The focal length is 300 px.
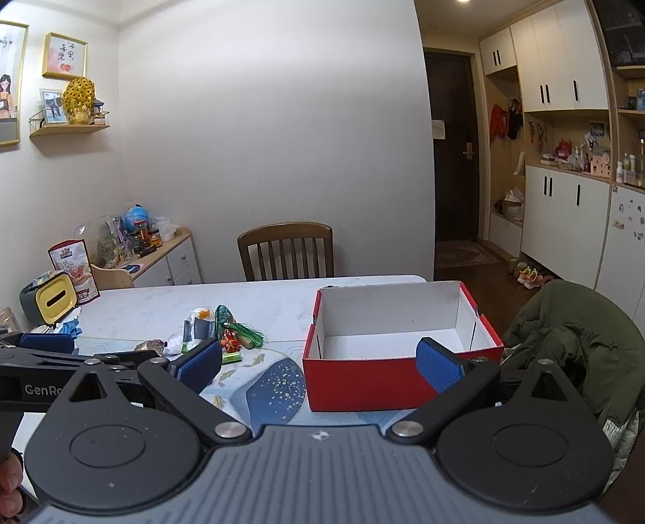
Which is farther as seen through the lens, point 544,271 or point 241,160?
point 544,271

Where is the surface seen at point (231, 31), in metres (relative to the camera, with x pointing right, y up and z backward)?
(-0.437, 1.181, -1.107)

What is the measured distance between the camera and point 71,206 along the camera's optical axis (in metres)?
0.95

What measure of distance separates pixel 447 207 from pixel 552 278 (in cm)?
136.7

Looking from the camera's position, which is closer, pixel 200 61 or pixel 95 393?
pixel 95 393

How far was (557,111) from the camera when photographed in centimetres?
146.2

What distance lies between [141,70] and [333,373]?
1746 mm

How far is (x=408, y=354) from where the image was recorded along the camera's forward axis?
1.691 feet

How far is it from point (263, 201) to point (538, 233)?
7.012 feet

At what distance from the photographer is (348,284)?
2.665 ft

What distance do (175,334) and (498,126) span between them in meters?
3.22

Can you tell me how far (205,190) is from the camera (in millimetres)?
1419

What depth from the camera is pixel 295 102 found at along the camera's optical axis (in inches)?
49.58

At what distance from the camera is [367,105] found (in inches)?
49.56

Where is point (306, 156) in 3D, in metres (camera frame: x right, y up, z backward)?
(-0.061, 0.534, -1.358)

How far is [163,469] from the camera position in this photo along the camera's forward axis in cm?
3.9

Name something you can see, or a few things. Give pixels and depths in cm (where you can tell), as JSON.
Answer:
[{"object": "red shoe box", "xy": [363, 383], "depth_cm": 38.1}, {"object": "dark green jacket", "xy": [581, 343]}]

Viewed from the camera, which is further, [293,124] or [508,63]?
[508,63]
